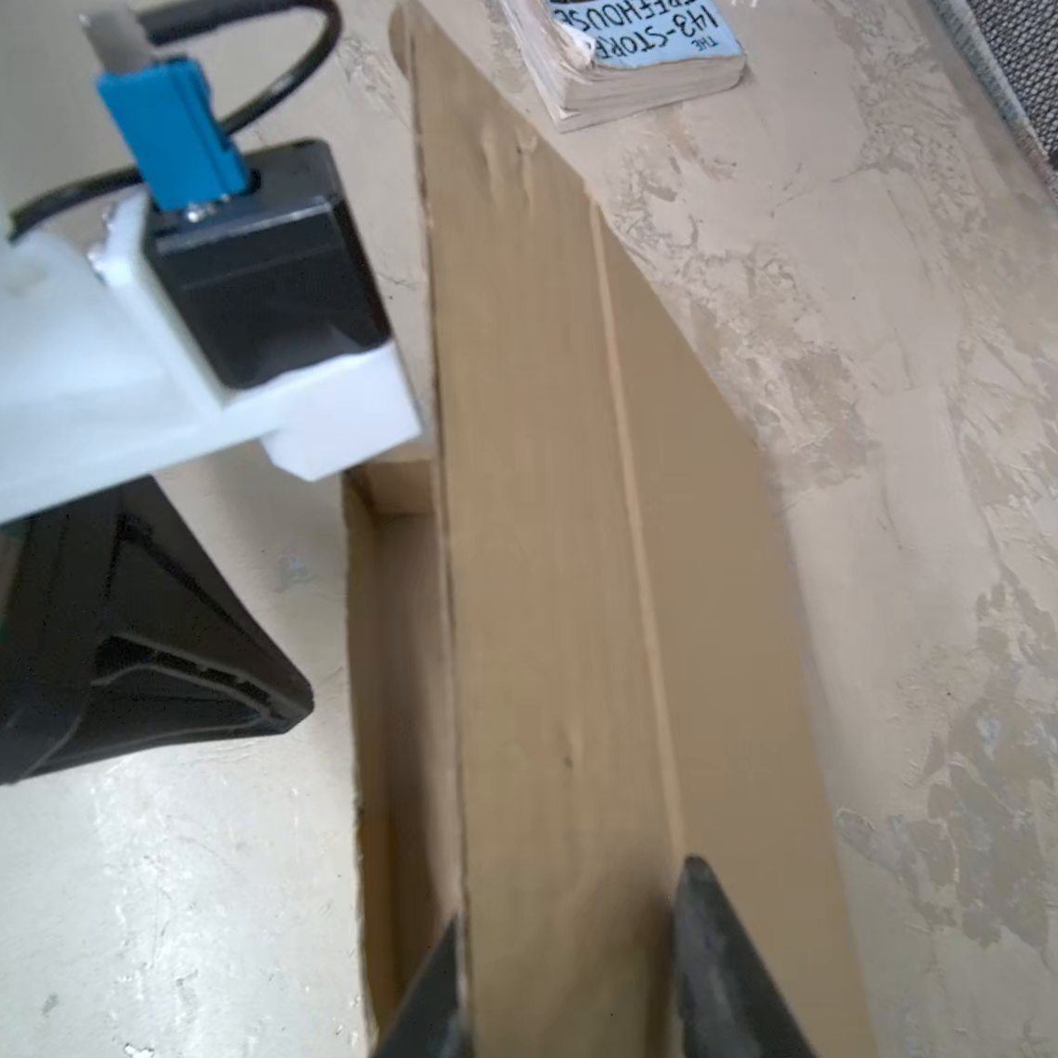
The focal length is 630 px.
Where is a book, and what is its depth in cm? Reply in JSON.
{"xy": [639, 41], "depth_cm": 36.0}
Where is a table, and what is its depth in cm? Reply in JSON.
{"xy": [968, 575], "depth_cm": 34.2}
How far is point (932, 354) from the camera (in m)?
0.378
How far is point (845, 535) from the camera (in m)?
0.333
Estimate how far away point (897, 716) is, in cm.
31.2
